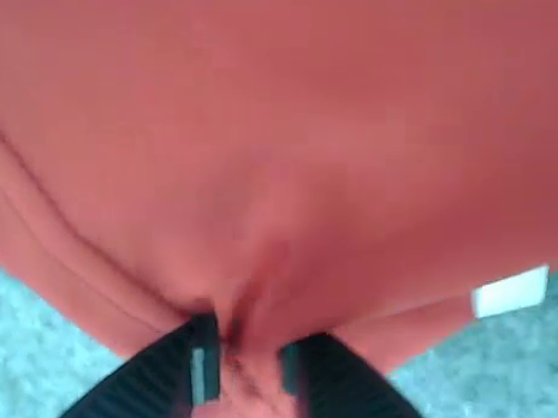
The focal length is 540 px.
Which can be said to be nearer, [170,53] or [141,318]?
[170,53]

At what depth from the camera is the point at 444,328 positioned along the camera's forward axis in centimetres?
13.2

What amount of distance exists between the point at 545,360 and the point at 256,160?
0.313ft

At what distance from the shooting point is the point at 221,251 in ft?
0.374

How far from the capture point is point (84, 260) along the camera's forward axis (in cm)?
11.1

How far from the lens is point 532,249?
126 millimetres

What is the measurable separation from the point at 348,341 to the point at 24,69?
8.9 centimetres

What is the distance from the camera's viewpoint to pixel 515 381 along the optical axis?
0.146m

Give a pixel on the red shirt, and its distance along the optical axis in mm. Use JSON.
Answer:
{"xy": [263, 132], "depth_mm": 107}

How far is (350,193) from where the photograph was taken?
0.116 metres

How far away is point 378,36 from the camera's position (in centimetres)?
10.3

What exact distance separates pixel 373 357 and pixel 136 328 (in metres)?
0.057

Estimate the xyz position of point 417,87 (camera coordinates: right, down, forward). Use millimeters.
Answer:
(27, -23, 108)

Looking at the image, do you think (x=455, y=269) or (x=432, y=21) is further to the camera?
(x=455, y=269)

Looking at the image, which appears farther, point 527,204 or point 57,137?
point 527,204

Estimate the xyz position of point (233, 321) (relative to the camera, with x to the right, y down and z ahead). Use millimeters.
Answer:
(-10, 25, 119)

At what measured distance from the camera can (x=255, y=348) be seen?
119 millimetres

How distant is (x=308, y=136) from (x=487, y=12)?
1.53 inches
